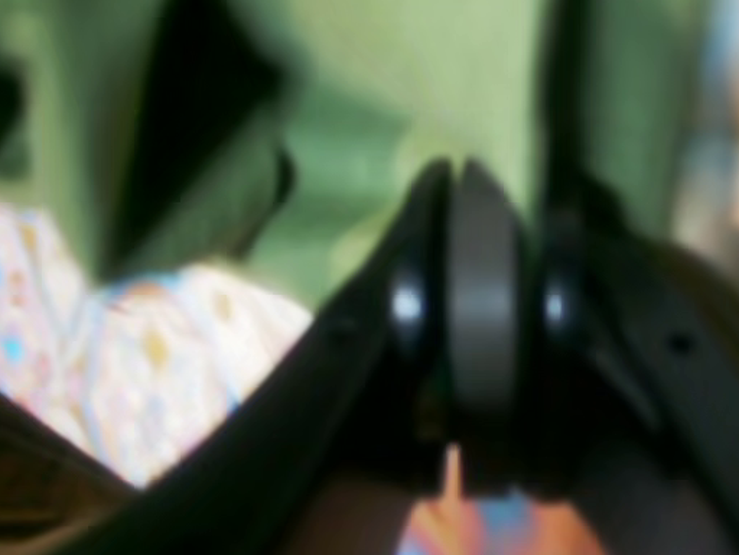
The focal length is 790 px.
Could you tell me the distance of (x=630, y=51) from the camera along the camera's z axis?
94 millimetres

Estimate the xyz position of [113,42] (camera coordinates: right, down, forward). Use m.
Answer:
(-0.043, -0.041, 0.146)

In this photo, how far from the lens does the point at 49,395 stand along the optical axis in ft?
0.922

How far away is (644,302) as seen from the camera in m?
0.083

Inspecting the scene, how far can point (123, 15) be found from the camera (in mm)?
144

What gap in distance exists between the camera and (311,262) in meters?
0.147

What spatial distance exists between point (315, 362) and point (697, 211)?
2.01 inches

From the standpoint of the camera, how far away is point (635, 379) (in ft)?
0.250

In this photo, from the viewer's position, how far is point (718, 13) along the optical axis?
0.301 ft

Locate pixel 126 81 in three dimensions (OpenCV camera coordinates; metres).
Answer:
(-0.042, -0.034, 0.148)

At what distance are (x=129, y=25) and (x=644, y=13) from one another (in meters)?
0.091

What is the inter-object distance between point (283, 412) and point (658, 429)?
0.114 ft

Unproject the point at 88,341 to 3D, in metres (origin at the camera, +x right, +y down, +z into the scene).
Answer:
(-0.081, 0.019, 0.251)

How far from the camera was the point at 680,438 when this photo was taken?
6.6 centimetres

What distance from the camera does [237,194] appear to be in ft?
0.503
